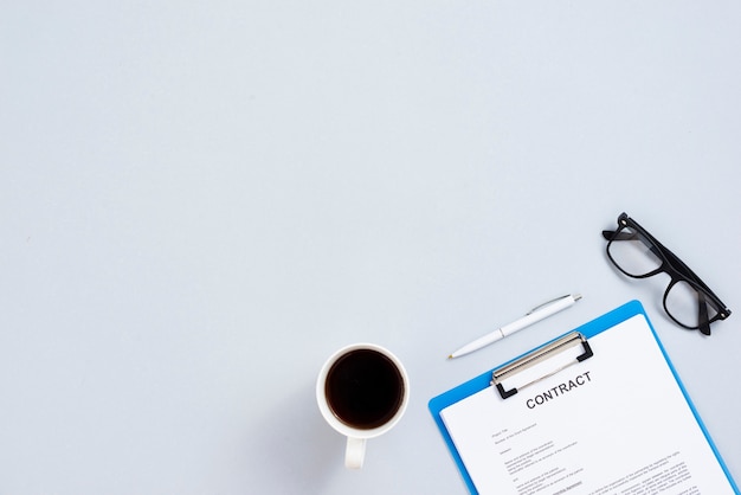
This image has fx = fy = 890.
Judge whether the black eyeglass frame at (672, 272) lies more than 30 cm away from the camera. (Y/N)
Y
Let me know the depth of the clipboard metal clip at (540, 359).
84.5 cm
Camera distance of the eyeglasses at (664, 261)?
85.2 cm
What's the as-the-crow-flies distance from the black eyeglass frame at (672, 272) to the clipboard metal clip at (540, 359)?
15.3 cm
